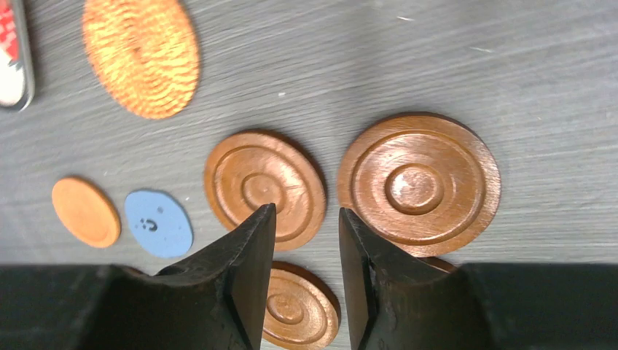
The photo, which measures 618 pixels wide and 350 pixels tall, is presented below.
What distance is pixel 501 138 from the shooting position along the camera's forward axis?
0.20 m

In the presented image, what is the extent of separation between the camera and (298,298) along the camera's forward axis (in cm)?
30.2

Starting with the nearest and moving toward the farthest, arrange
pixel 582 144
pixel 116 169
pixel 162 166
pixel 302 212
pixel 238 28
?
pixel 582 144 → pixel 238 28 → pixel 302 212 → pixel 162 166 → pixel 116 169

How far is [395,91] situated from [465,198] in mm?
86

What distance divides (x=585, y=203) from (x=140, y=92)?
0.34 m

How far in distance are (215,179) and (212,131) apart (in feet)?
0.13

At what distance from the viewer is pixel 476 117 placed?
0.647 feet

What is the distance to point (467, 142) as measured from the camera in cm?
19.6

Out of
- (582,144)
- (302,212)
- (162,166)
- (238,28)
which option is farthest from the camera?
(162,166)

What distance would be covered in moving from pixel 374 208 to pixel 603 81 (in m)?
0.15

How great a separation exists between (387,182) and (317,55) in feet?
0.33

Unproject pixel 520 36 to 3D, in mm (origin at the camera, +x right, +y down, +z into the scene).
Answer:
(117, -78, 174)

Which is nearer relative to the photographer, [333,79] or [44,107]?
[333,79]

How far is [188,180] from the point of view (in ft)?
0.96

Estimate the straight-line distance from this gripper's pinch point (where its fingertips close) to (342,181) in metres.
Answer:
0.09

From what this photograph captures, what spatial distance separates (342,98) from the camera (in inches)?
8.60

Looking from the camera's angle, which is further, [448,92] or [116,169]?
[116,169]

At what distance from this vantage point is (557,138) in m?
0.19

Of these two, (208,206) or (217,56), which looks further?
(208,206)

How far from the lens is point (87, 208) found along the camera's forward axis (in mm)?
349

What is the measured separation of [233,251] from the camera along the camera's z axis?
0.289ft

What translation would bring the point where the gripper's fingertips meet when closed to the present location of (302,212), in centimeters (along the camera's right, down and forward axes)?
(-0.3, 1.3, 10.8)

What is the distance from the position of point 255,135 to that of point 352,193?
0.09 m

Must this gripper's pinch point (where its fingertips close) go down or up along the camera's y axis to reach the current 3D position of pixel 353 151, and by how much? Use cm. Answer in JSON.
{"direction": "up", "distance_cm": 3.4}

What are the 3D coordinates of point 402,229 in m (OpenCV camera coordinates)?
(0.069, 0.040, 0.236)

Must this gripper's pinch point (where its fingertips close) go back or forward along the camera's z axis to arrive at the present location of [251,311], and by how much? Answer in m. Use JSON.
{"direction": "back", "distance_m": 0.055}

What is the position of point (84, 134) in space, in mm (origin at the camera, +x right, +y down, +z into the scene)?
(-225, -42, 311)
